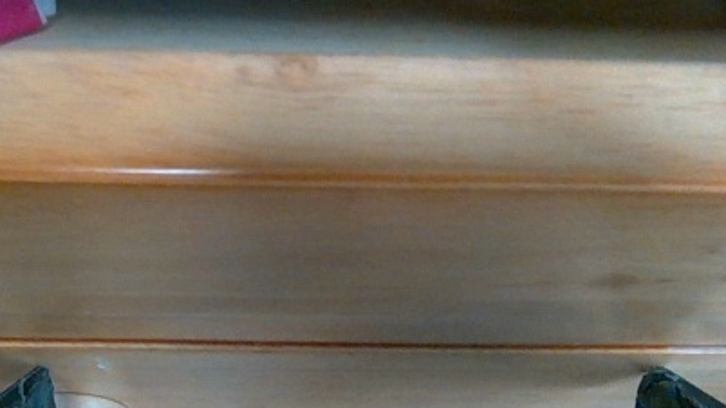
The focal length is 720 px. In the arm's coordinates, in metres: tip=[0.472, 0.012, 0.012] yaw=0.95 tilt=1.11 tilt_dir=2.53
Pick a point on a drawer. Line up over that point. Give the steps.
Drawer: at (277, 233)
Where the gripper would land: (331, 385)
Error right in the image ≈ -0.007 m
Error up in the image ≈ 0.000 m
Image right, in the arm's axes = (cos(yaw), sin(yaw)) = (cos(0.95), sin(0.95)) = (0.582, 0.813)
Image up, in the arm's axes = (-sin(yaw), cos(yaw)) = (-0.813, 0.582)
Move = error right × image right + error up × image up = -0.007 × (0.582, 0.813) + 0.000 × (-0.813, 0.582) = (-0.004, -0.006) m
New position = tip + move = (0.472, 0.012) + (-0.004, -0.006) = (0.468, 0.006) m
Length of the move = √((-0.004)² + (-0.006)²) = 0.007 m
Lined up to begin with (within 0.02 m)? 0.007 < 0.02, so yes
